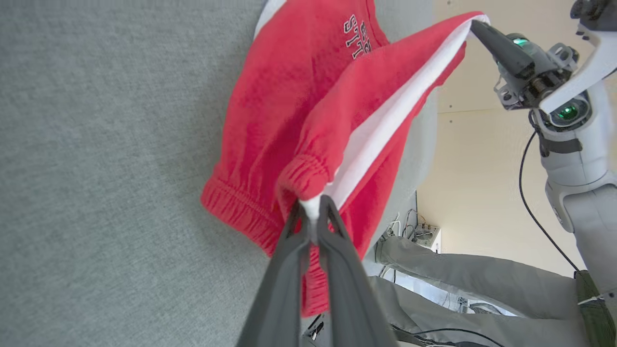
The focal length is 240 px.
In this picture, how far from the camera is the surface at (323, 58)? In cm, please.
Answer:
Maybe 21.3 centimeters.
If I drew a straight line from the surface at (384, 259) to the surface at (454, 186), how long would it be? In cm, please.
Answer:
About 69.4 centimeters, straight-line.
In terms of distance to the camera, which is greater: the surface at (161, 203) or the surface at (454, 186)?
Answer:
The surface at (454, 186) is the more distant one.
